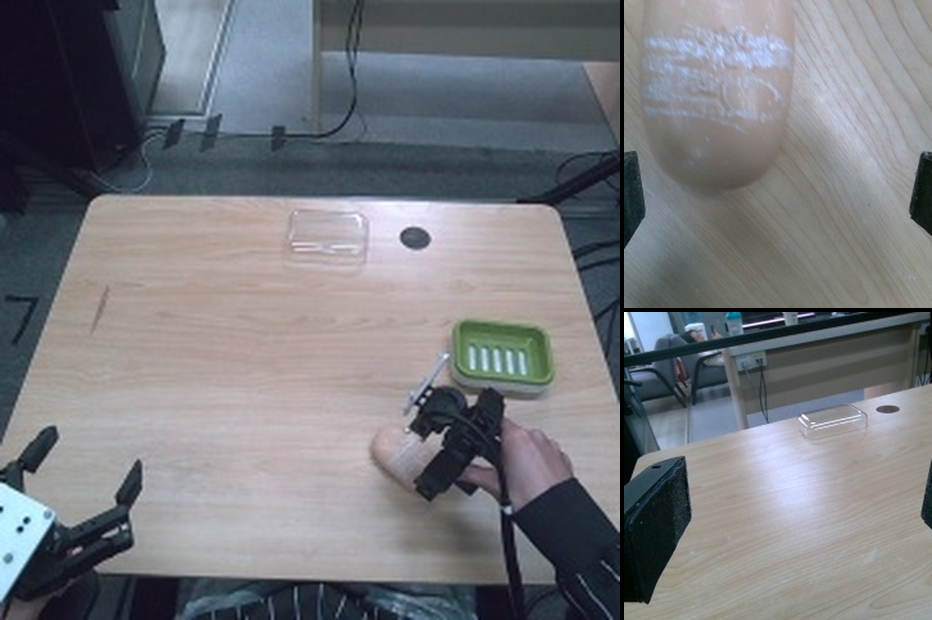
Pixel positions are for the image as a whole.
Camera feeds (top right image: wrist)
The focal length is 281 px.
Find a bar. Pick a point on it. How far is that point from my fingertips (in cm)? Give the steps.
Where the fingertips would meet: pixel (783, 169), depth ≈ 11.2 cm
Bar: pixel (716, 89), depth ≈ 9.8 cm
Ahead = object depth − fingertip depth = 9.8 − 11.2 = -1.4 cm
Right of the fingertips ≈ -2.5 cm
Down from the fingertips ≈ -2.9 cm
Total distance = √(ahead² + right² + down²) = √((-1.4)² + (-2.5)² + (-2.9)²) = 4.1 cm
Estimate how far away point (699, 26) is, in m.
0.093
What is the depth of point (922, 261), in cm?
15.0
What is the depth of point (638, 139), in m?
0.127
